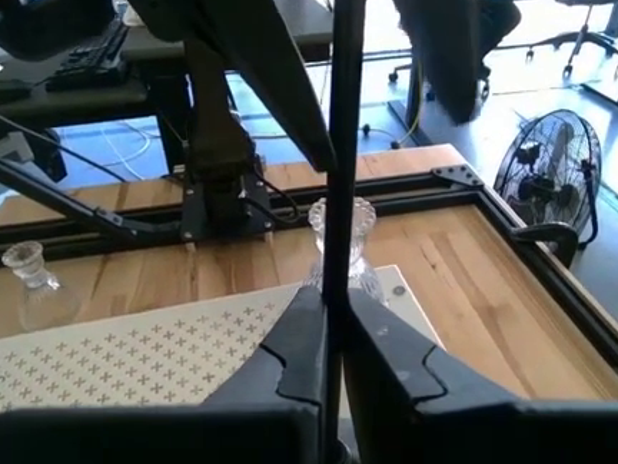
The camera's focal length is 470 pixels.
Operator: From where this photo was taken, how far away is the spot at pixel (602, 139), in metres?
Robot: 2.843 m
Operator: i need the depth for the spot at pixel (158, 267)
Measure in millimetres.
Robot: 606 mm
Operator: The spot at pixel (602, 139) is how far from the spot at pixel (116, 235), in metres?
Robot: 3.072 m
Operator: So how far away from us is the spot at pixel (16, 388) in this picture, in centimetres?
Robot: 28.5 cm
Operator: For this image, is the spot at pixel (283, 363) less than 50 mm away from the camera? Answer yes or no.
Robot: No
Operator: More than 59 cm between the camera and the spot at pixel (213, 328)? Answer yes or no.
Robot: No
